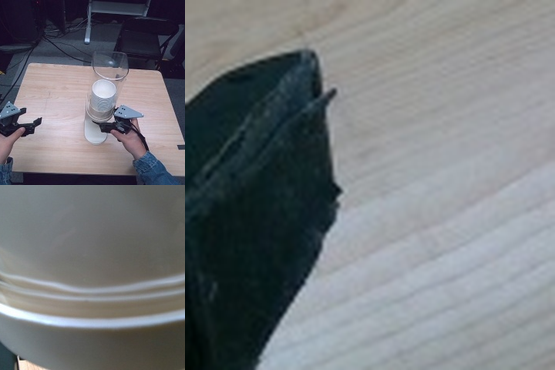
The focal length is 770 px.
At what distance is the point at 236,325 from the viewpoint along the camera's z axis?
0.287ft

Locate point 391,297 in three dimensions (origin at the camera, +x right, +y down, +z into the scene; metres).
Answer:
(0.008, 0.036, 0.255)

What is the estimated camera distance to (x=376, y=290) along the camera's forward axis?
256mm

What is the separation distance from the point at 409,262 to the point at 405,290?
0.033 ft

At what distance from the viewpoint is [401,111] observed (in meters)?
0.295

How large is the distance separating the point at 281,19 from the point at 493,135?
0.105m

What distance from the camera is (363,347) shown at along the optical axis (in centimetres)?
24.7

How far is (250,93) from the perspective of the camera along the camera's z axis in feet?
0.321

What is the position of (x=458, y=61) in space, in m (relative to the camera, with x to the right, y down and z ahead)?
(0.035, -0.049, 0.306)

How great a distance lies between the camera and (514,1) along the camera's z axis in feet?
1.053

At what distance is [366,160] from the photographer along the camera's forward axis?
0.285m

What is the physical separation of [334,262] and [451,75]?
0.290 feet

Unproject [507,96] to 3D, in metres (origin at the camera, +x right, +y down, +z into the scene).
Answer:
(0.053, -0.034, 0.293)

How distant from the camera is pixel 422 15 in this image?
322 millimetres

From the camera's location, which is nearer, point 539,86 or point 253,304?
point 253,304

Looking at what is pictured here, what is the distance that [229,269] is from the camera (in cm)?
8.5

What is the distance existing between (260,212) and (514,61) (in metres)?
0.227
